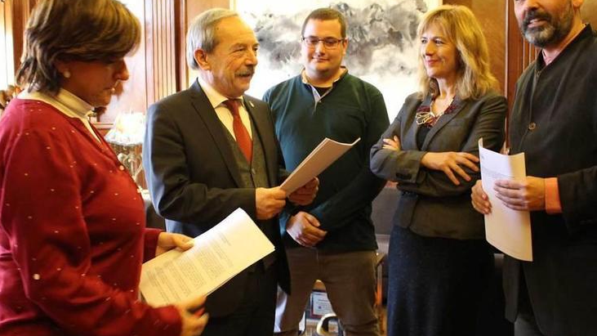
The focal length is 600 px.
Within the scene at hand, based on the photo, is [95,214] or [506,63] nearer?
[95,214]

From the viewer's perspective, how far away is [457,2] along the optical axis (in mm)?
4644

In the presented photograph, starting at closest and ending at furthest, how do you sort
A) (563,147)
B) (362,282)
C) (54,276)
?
(54,276) < (563,147) < (362,282)

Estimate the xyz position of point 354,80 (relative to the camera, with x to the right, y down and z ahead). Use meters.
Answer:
(0.24, -0.36, 2.50)

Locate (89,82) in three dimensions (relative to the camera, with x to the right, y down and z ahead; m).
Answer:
(-0.40, -0.16, 1.16)

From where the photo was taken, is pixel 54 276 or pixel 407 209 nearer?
pixel 54 276

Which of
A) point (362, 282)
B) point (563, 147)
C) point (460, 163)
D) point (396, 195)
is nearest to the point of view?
point (563, 147)

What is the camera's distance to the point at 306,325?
10.9 ft

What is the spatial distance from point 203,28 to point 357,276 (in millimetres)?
1131

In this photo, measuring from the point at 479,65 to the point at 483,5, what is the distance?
2838mm

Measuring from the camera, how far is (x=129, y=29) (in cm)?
116

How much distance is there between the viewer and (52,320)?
3.65 ft

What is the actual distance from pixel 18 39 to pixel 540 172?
5.73 m

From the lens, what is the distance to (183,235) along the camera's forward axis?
1698 millimetres

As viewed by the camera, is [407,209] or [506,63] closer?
[407,209]

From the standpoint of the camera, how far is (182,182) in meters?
1.78

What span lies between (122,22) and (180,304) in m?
0.56

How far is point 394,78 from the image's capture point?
190 inches

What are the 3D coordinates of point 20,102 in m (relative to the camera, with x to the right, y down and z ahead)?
(-0.51, -0.12, 1.11)

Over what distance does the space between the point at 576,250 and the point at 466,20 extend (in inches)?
35.0

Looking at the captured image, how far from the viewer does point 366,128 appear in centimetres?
246

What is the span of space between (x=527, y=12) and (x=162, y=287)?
1.18 m

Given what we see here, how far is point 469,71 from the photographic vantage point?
77.7 inches
